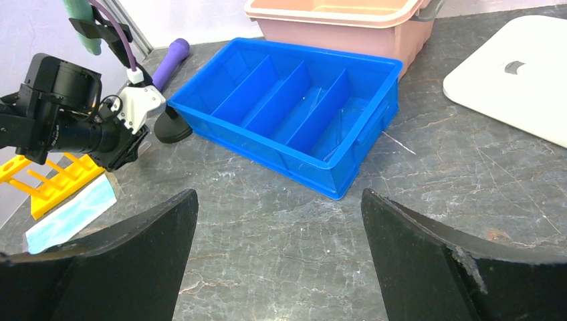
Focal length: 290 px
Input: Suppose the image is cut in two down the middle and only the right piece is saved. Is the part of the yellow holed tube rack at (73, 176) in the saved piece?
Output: no
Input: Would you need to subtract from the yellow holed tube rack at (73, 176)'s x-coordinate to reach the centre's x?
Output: no
